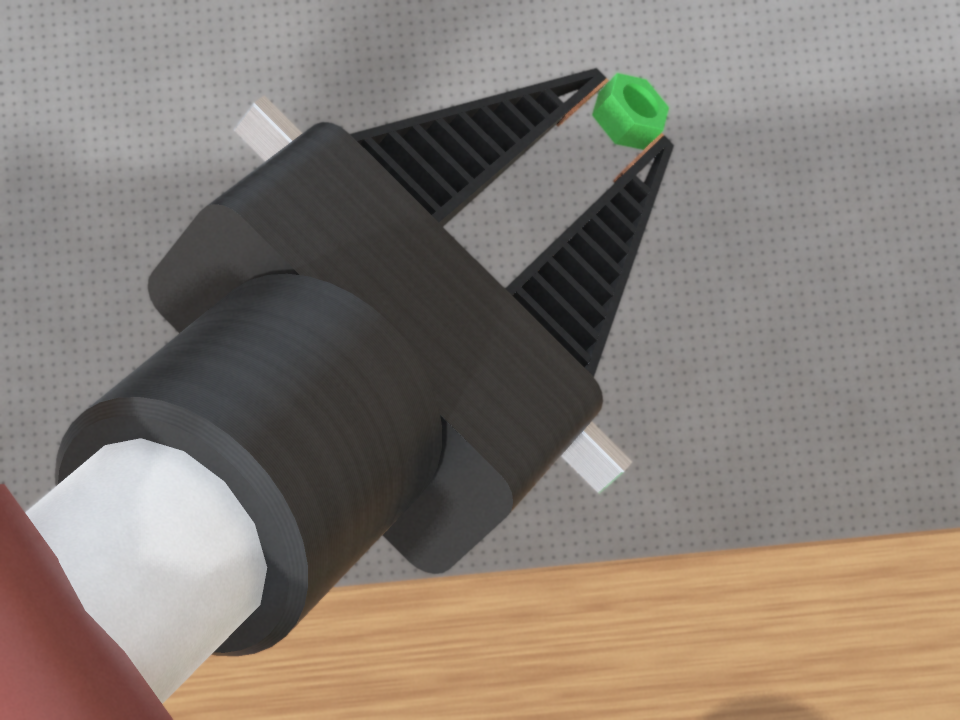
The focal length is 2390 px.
The distance between the lens and the nut seen at (630, 111) is 2.3 ft.
In camera coordinates, pixel (379, 268) has a depth of 1.9 ft.
Pixel (190, 210) lies at a distance from the nut seen at (630, 111) of about 3.9 ft.
In this image, the depth of pixel (560, 163) is roughly 6.1 ft.
Seen from the camera, pixel (190, 210) lies at a depth of 6.1 ft.
